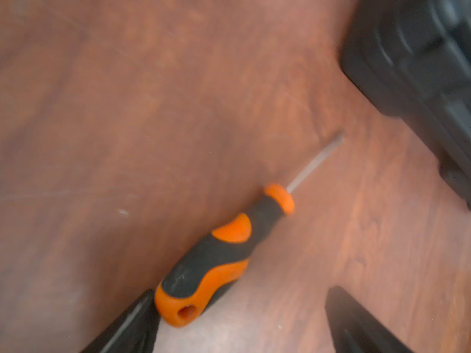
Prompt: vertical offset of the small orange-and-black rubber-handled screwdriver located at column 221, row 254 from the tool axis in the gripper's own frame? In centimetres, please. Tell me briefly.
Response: Move 2.1 centimeters up.

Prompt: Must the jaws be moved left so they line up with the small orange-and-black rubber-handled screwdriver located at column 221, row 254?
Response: yep

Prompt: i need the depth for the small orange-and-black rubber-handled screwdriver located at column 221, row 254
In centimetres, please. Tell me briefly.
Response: 8.8 centimeters or so.

